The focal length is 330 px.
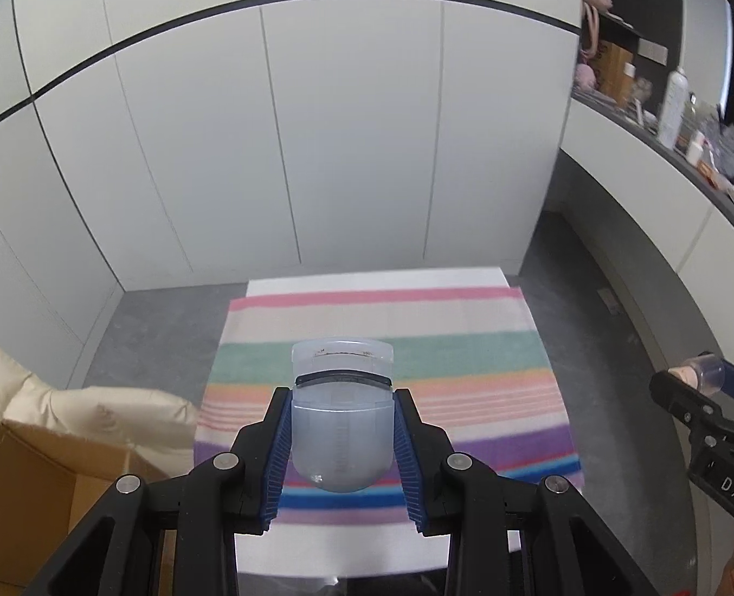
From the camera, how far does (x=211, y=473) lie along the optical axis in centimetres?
6.5

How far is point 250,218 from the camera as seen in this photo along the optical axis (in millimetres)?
1091

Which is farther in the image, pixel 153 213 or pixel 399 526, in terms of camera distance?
pixel 153 213

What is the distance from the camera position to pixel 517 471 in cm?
40.8

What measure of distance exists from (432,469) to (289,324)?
0.540m

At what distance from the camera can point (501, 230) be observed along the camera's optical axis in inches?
46.62

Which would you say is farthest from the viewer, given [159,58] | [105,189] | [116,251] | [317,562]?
[116,251]

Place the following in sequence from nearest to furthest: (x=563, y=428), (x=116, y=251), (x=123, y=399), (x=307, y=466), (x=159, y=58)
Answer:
(x=307, y=466) < (x=123, y=399) < (x=563, y=428) < (x=159, y=58) < (x=116, y=251)

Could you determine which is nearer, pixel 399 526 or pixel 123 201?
pixel 399 526

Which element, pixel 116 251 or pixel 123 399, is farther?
pixel 116 251

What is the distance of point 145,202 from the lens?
3.229 ft

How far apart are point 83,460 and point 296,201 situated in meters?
0.956

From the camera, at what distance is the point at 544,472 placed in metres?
0.401

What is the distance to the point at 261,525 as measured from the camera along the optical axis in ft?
0.196

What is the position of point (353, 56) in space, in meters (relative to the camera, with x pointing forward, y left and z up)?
(0.723, 0.021, 0.652)

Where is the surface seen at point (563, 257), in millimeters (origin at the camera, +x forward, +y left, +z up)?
(1461, -991, 214)

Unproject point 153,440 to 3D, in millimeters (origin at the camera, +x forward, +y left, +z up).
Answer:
(430, 350, -233)

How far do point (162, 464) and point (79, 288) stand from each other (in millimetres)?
1035

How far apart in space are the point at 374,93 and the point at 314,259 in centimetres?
65.7

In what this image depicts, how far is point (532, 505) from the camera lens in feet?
0.203

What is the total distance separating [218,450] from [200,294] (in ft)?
3.314

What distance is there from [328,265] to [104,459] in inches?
41.71

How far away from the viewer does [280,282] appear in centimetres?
66.8
